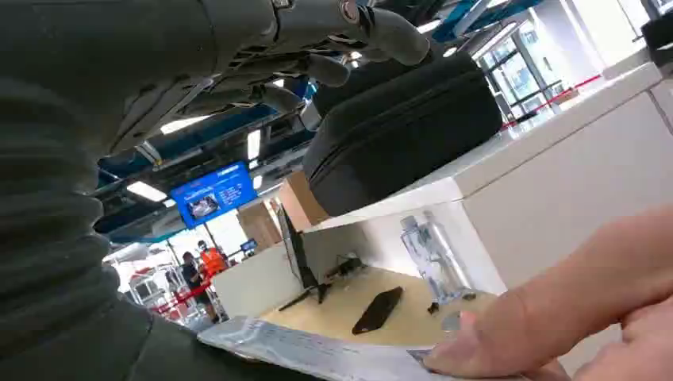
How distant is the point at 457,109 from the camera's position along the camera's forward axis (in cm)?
36.3

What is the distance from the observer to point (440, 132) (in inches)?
14.06

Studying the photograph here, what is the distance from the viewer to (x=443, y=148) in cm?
35.8

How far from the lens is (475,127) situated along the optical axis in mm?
369
